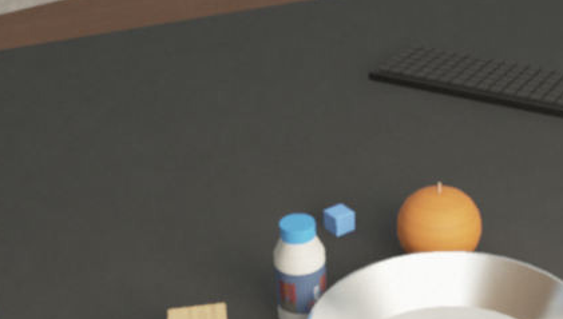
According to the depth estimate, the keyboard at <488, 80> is 49.6 in from the camera.
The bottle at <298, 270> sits 31.5 in from the camera.
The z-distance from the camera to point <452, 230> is 33.6 in.
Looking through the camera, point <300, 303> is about 32.1 in away.
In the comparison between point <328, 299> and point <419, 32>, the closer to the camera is point <328, 299>.
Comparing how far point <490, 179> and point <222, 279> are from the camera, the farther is point <490, 179>.
